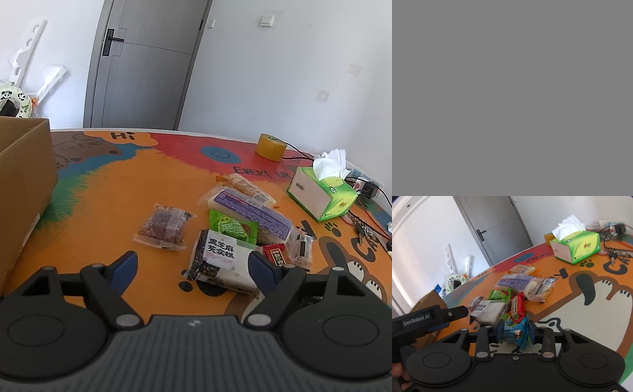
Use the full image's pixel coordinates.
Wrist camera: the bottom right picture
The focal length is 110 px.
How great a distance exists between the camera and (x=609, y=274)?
173 millimetres

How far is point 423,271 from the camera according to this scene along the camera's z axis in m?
1.590

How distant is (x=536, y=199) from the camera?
87.8 centimetres

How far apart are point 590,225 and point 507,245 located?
4.879 ft

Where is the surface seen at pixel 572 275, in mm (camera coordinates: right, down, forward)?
(126, -46, 228)

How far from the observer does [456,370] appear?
4.0cm

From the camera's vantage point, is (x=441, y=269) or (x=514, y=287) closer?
(x=514, y=287)

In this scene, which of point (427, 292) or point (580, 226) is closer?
point (580, 226)

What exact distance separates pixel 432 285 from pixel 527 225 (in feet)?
6.675

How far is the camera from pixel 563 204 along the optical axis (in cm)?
62.2

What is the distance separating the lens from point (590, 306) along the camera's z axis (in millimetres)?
146

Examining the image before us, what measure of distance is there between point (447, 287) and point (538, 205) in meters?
1.687

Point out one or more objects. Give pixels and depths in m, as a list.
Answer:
- red packet (518, 308): 0.189 m
- blue snack packet (517, 332): 0.121 m

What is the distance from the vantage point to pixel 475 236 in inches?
63.16

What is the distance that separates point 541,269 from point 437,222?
2.086 meters

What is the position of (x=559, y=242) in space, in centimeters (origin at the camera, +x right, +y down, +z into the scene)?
(11.5, -14.0, 25.6)

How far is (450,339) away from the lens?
7.3 centimetres

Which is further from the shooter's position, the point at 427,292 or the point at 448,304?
the point at 427,292
